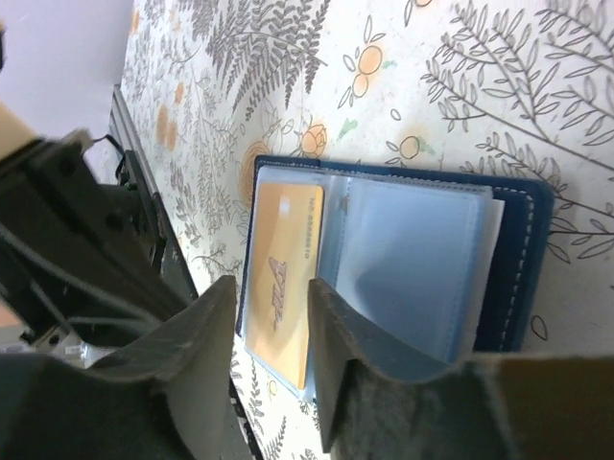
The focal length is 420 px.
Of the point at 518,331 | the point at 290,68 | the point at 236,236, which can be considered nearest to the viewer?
the point at 518,331

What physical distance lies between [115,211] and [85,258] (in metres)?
0.028

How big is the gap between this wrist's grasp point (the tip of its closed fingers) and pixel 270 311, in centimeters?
5.1

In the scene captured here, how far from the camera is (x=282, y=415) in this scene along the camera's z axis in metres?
0.206

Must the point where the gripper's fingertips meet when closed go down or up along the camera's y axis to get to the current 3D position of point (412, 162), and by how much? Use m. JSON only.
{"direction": "up", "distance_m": 0.043}

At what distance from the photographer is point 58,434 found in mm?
31

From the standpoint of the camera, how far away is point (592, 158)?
4.05 inches

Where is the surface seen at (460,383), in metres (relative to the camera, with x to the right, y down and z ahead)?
(0.012, 0.012, 0.034)

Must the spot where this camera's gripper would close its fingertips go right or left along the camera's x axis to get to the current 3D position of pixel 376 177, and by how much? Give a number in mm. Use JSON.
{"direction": "right", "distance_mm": 37}

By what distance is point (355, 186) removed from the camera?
0.150 m

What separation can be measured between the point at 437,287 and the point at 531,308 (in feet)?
0.076

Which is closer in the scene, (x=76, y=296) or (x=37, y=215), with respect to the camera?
(x=37, y=215)

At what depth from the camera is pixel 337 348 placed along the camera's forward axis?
0.280 feet

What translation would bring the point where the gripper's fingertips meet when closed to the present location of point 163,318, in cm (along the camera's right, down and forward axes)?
(-5.4, 2.1, 3.9)

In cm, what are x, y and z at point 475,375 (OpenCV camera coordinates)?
(1.3, 1.1, 3.4)

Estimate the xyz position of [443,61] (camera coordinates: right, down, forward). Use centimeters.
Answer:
(4.4, -5.4, 13.8)

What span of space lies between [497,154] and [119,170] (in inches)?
18.93

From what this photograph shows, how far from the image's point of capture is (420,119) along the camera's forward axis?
14.4 cm

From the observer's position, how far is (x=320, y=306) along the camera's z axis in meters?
0.112

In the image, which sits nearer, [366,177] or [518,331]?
[518,331]

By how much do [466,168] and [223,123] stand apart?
193mm

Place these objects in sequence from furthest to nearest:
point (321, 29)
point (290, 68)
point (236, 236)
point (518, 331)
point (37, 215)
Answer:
point (236, 236) → point (290, 68) → point (321, 29) → point (37, 215) → point (518, 331)

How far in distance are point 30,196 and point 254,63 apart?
0.144m

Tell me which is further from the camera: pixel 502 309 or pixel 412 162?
pixel 412 162

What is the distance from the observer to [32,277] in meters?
0.182

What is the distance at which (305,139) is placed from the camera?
0.654 ft
